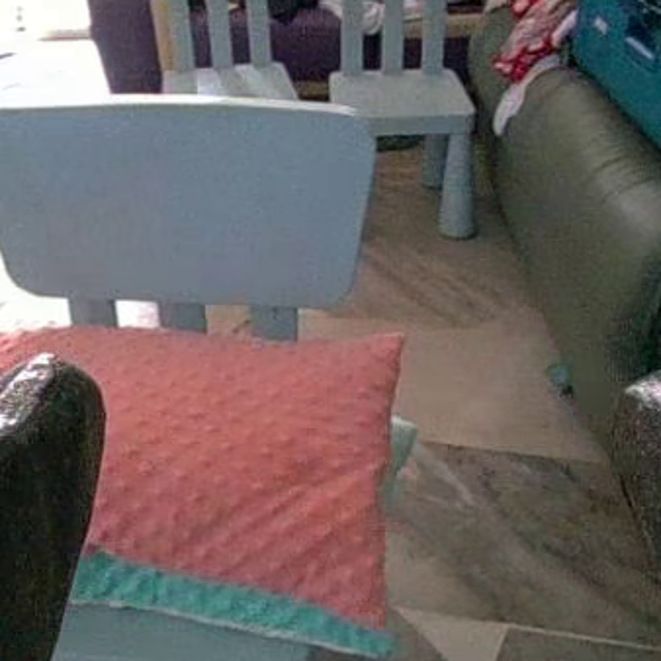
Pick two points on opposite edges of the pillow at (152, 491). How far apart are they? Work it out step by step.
Real span ≈ 23.9 cm
Edge pixels: (149, 607), (158, 332)
Span in pixels = √((158 − 149)² + (607 − 332)²) = 275 px
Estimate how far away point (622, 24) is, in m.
1.141
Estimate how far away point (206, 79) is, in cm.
183.9
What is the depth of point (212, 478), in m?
0.605
